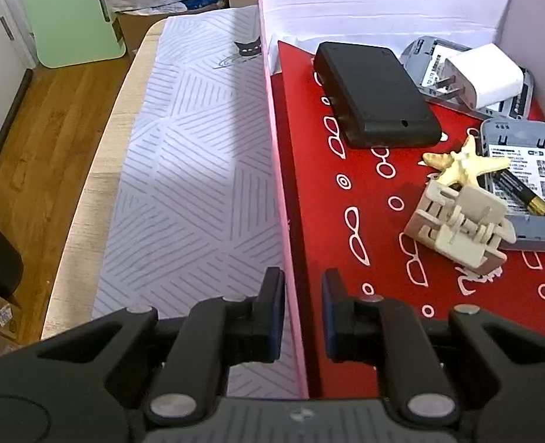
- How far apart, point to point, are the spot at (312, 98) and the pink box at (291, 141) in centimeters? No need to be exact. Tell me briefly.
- The distance of the spot at (312, 98) from the pink box at (291, 141) is about 4 cm.
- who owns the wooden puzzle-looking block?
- i can't tell who owns it from a photo.
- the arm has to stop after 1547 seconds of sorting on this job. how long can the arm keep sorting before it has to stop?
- it can keep sorting for 1547 seconds.
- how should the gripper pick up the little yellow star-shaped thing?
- gently, by its central part
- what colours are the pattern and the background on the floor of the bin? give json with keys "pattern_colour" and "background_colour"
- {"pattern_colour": "white", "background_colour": "red"}
